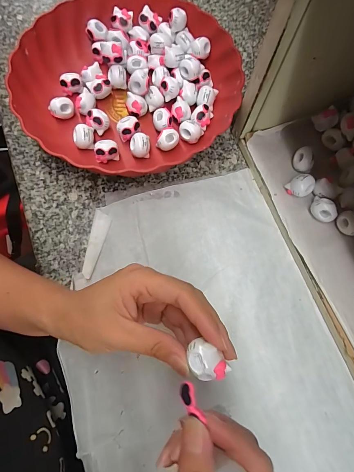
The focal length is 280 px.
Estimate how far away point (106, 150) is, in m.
0.295
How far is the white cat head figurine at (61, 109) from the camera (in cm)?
32.0
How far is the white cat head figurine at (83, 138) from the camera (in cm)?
30.9
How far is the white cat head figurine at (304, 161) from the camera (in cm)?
29.2
